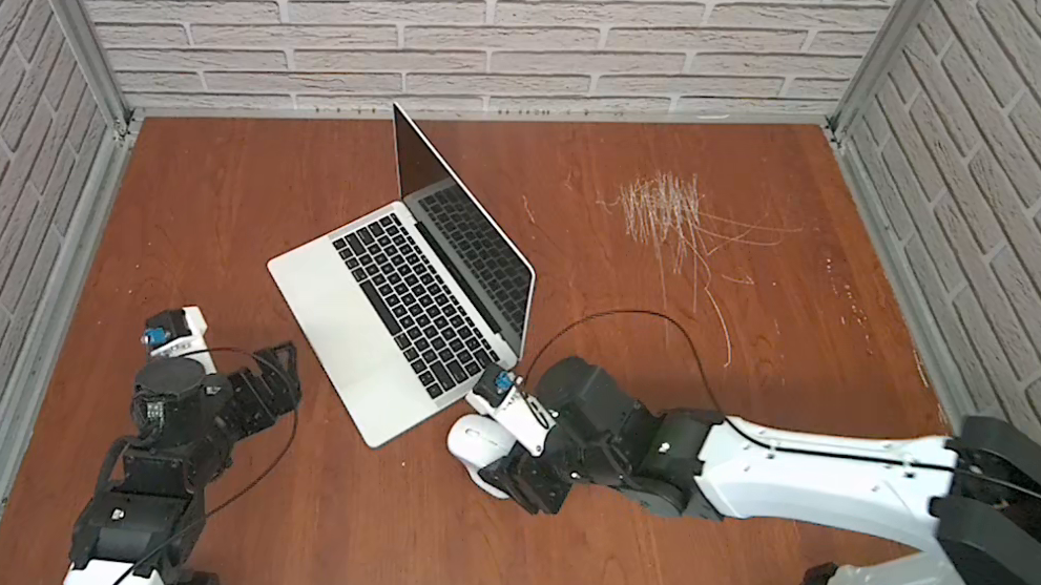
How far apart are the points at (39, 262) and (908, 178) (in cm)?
123.8
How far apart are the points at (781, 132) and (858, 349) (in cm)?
38.7
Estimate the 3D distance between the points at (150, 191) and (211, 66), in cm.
22.0
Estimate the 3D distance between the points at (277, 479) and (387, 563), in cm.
15.7
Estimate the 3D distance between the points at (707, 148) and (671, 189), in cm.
11.5
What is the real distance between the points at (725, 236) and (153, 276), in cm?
80.6
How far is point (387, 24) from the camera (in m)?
1.138
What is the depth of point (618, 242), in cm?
108.3
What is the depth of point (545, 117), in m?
1.268
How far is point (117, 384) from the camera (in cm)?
94.4
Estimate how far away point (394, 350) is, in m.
0.961
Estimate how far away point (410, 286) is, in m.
1.025
